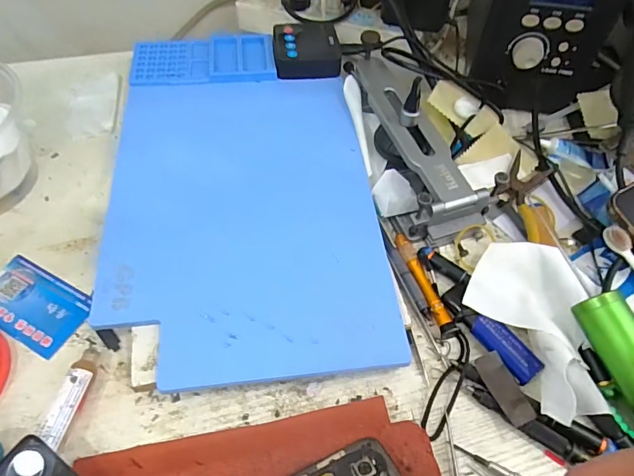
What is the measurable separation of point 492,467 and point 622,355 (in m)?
0.12

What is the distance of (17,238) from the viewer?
0.38 metres

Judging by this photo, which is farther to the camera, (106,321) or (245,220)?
(245,220)

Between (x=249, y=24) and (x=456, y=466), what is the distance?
523 millimetres

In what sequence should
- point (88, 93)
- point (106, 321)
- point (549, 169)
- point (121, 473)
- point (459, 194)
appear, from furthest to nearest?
1. point (88, 93)
2. point (549, 169)
3. point (459, 194)
4. point (106, 321)
5. point (121, 473)

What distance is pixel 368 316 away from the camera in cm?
31.7

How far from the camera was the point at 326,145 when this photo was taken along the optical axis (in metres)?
0.42

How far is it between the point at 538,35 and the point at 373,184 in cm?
21.0

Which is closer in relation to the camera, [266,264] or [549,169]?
[266,264]

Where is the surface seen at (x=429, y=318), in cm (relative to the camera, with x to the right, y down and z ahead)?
(8.7, 6.2, 33.8)

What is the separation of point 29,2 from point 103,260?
1.481 ft

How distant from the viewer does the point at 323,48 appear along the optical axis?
47.0cm

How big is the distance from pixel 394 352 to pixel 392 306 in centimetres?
3.5

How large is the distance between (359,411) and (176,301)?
0.494 feet

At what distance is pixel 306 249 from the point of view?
0.35m

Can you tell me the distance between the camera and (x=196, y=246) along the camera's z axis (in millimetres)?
350

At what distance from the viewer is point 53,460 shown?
26.0 cm

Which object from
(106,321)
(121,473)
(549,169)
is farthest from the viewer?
(549,169)

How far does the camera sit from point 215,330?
1.000ft

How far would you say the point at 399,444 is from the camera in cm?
26.5

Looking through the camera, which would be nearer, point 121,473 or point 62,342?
point 121,473

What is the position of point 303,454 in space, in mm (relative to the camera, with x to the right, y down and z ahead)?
(-8, 127, 257)

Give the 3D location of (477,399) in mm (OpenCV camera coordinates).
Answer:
(112, 112, 305)
